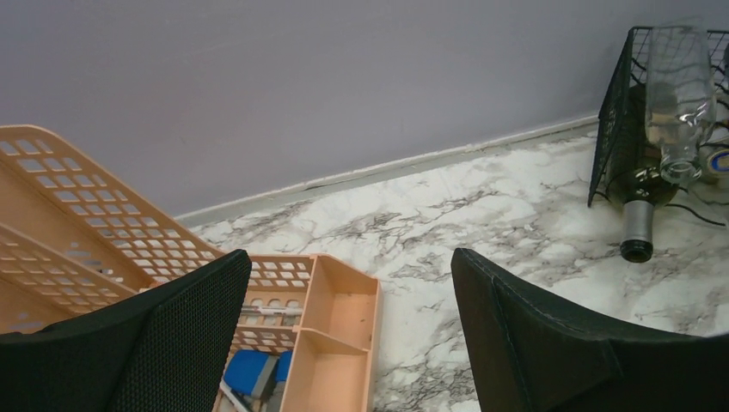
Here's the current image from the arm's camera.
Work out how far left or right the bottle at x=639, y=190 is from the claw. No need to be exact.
Right 32 cm

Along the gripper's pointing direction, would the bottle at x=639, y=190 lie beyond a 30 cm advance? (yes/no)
No

